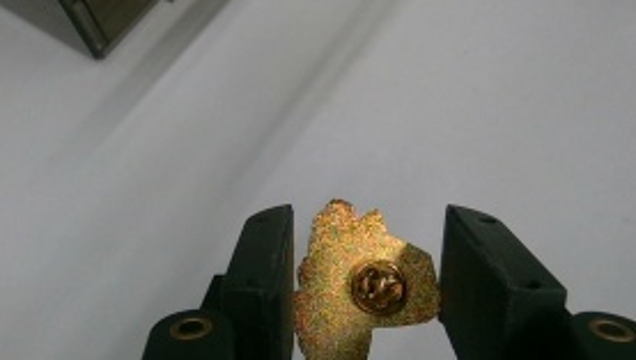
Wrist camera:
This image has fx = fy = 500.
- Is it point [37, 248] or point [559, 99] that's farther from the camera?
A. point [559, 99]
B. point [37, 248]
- A. point [559, 99]
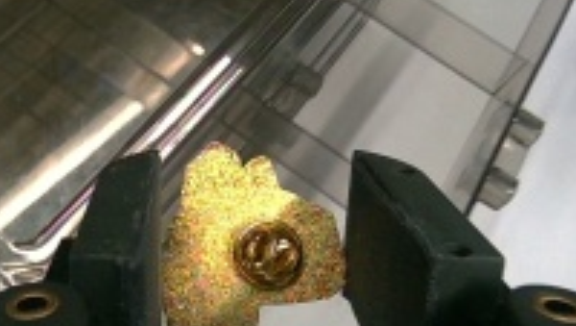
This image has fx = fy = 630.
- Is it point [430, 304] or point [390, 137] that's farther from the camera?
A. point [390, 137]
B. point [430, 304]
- A. point [390, 137]
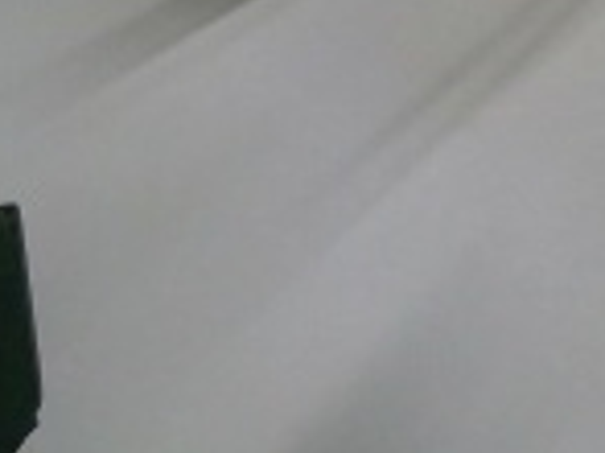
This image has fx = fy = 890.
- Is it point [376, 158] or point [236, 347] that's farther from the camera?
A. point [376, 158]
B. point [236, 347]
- A. point [376, 158]
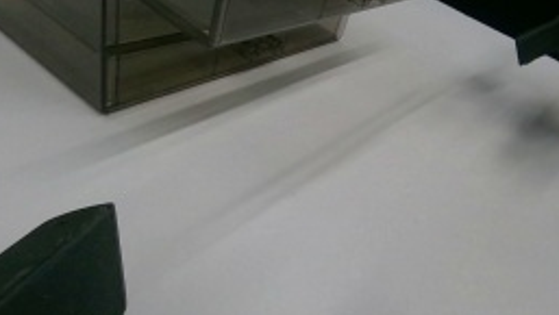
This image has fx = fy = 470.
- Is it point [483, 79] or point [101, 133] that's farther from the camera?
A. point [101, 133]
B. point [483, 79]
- B. point [483, 79]
